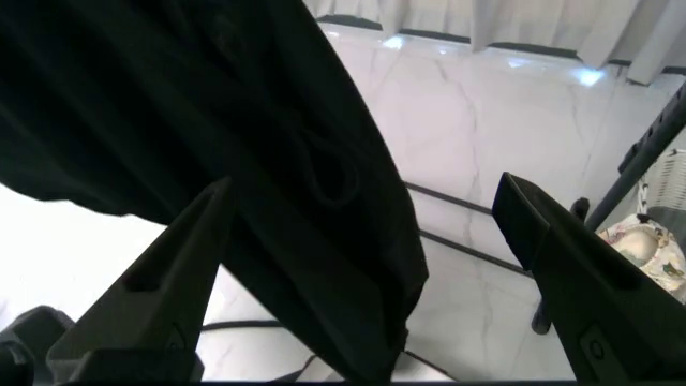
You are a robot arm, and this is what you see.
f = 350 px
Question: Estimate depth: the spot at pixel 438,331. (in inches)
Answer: Somewhere near 37.1 inches.

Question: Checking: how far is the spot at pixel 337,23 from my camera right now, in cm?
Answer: Roughly 170.6 centimeters from the viewpoint.

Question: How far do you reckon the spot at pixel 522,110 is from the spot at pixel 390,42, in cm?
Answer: About 66.8 centimeters.

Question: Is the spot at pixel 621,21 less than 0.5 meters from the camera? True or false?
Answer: False

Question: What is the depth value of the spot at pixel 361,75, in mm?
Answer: Close to 1506 millimeters.

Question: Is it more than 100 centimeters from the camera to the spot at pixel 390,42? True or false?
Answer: True

